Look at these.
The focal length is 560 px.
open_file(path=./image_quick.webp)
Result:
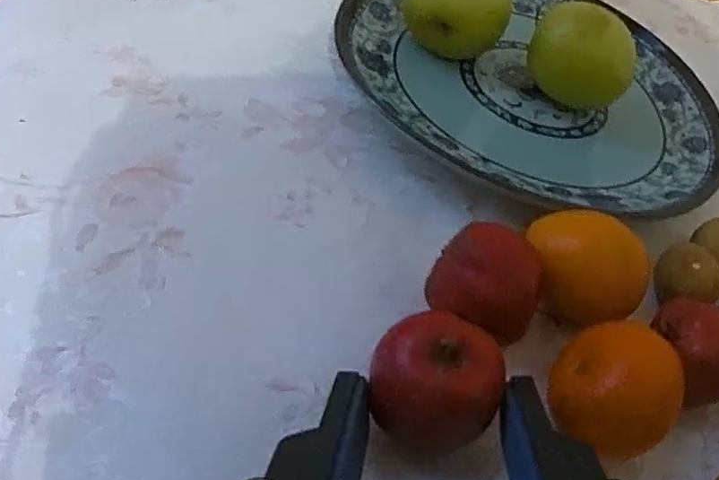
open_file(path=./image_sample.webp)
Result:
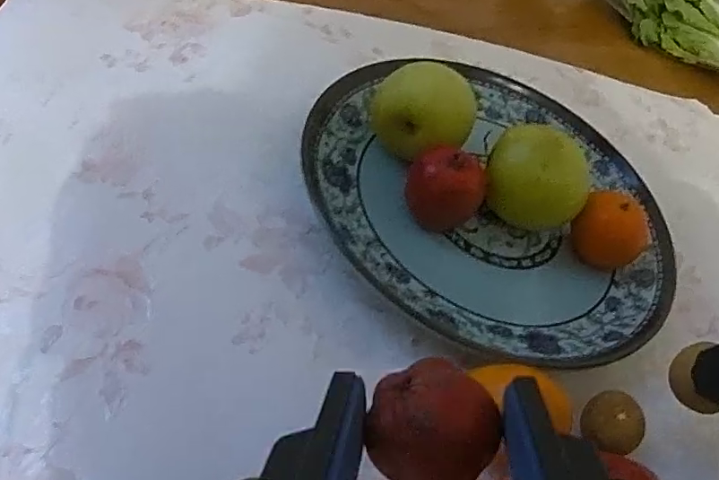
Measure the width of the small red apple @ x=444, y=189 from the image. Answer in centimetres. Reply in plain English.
I'd estimate 3.1 cm.
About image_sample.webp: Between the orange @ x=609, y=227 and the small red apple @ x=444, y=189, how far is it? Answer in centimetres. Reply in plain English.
They're about 7.4 cm apart.
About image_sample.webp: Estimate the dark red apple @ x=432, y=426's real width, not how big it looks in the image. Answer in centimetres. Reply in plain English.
About 3.1 cm, judging by the image.
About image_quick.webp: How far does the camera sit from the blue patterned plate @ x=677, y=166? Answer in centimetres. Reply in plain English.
Approximately 21.3 cm.
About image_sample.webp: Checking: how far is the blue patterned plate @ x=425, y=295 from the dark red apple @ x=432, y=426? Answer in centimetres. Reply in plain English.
Roughly 8.7 cm in a straight line.
